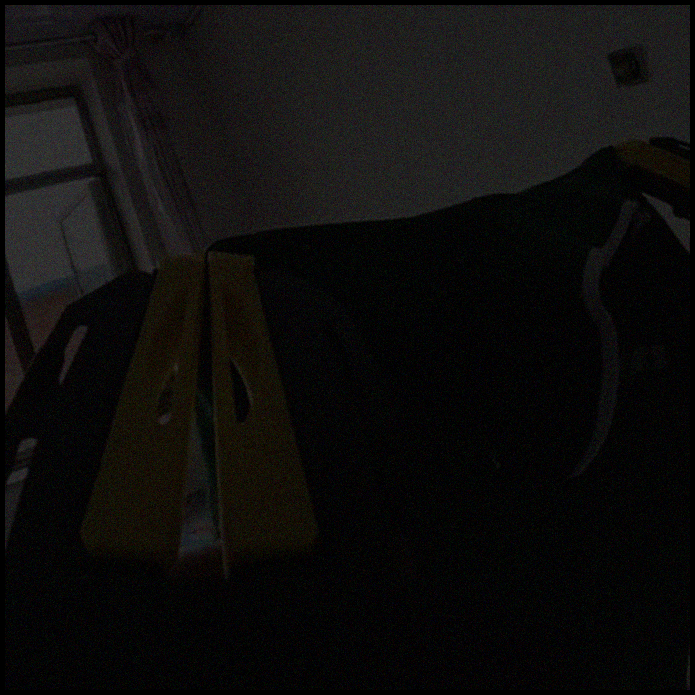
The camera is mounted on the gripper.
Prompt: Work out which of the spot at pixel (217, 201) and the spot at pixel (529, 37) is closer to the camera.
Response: The spot at pixel (529, 37).

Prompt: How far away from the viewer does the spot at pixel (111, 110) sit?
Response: 1.98 m.

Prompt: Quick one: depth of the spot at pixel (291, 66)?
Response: 1.90 m.

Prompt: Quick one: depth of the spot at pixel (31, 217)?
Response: 1.93 m.

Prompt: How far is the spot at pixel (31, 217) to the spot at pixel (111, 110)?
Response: 0.71 m.

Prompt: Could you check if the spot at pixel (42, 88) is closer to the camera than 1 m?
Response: No.

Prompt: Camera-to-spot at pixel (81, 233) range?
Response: 2.12 m.

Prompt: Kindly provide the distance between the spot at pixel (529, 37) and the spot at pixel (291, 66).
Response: 1.10 m.

